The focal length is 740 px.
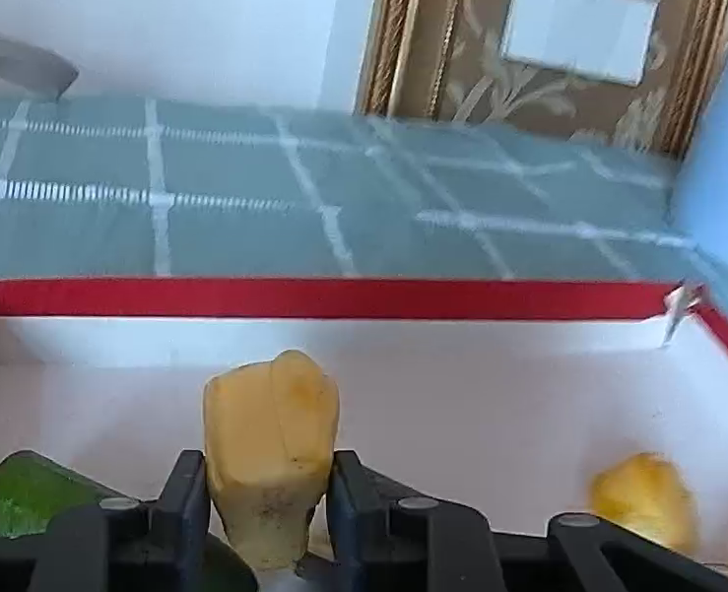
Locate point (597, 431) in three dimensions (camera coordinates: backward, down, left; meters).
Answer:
(-0.282, 0.054, -0.094)

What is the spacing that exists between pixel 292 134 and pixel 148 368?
0.936 ft

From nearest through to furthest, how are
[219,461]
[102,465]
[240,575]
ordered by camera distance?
[219,461] → [240,575] → [102,465]

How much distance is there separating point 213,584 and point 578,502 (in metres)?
0.14

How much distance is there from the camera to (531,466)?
257mm

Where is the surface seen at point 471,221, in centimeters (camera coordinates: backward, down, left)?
(-43.9, -4.5, -6.5)

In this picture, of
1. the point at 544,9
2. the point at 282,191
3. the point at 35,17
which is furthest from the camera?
the point at 544,9

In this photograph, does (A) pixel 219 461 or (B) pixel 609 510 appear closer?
(A) pixel 219 461

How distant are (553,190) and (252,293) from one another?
327 millimetres

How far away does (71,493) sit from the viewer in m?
0.16

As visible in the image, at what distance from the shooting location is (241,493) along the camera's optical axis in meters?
0.13

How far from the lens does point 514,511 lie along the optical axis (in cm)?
23.6

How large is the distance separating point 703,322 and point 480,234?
14.5cm

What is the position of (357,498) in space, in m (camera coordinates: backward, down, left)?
(-0.116, 0.033, 0.001)

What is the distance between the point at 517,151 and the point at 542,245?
0.18 meters

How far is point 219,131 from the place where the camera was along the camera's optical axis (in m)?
0.48

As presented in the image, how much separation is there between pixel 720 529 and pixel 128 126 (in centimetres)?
41.0

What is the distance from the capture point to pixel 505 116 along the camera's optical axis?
2.294 feet

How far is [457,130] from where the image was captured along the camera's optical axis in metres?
0.61

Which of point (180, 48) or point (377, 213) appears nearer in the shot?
point (377, 213)

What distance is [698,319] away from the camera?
330mm

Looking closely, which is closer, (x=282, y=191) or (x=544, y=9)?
(x=282, y=191)

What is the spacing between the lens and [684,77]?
741mm
